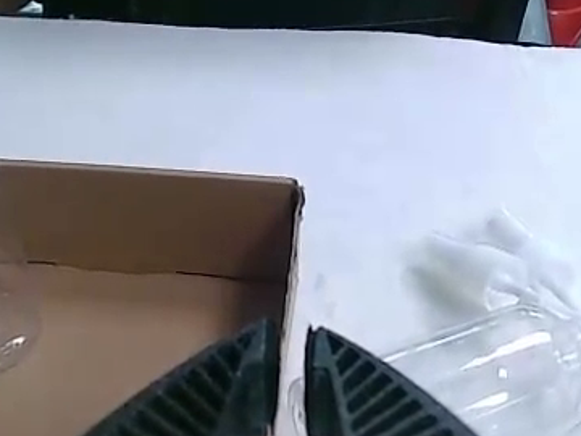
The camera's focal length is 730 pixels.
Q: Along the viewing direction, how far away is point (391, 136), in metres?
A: Roughly 0.39 m from the viewpoint.
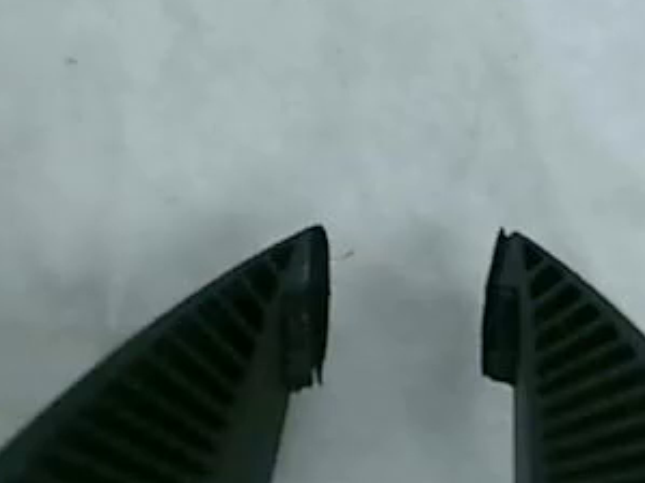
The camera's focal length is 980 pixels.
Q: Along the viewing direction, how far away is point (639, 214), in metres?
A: Roughly 0.14 m from the viewpoint.
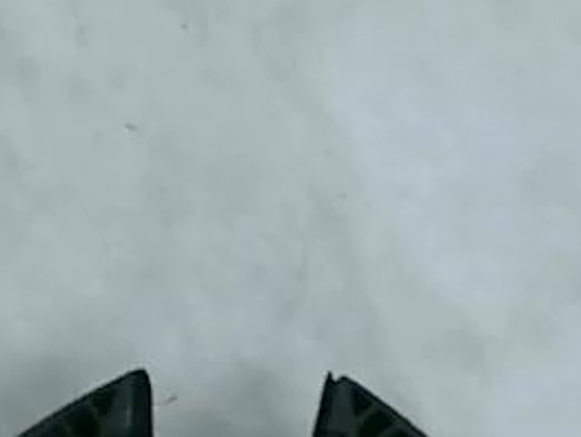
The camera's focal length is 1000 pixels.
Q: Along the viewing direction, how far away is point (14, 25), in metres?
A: Roughly 0.15 m from the viewpoint.
